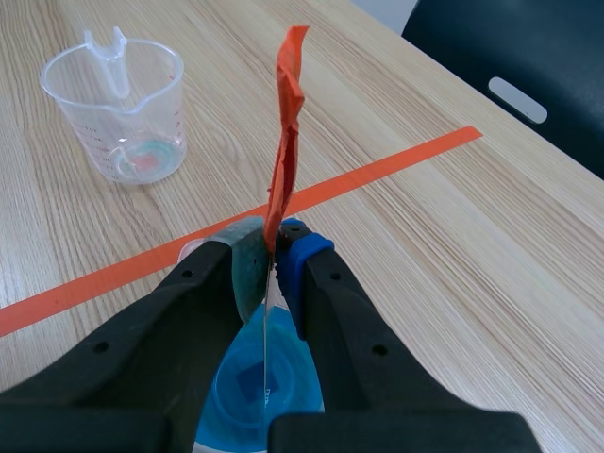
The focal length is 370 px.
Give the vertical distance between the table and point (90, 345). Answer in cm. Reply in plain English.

Measured up from the table, point (90, 345) is at 17.6 cm.

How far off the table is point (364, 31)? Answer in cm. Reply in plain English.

Point (364, 31) is 0.0 cm above the table.

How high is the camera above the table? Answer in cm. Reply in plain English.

The lens's height over the table is 24.3 cm.

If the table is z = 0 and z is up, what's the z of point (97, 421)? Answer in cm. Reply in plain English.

Point (97, 421) is 19.1 cm above the table.

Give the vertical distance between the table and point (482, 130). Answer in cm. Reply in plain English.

Relative to the table, the height of point (482, 130) is 0.0 cm.

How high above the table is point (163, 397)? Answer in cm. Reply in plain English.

Point (163, 397) is 16.2 cm above the table.

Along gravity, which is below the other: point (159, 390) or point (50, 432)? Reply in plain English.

The one that's lower is point (159, 390).

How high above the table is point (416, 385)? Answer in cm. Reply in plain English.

Measured up from the table, point (416, 385) is at 18.3 cm.

